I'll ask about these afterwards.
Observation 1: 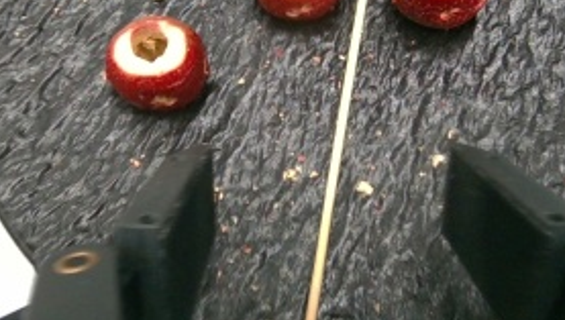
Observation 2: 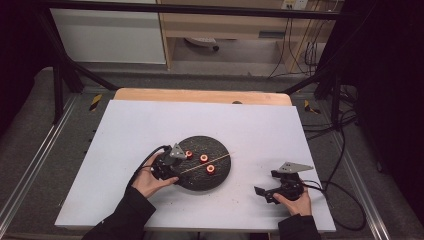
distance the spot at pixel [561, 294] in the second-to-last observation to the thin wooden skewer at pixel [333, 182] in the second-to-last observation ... 7 cm
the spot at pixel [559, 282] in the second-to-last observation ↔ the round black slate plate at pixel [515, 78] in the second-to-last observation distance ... 9 cm
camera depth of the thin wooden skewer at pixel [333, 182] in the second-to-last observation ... 13 cm
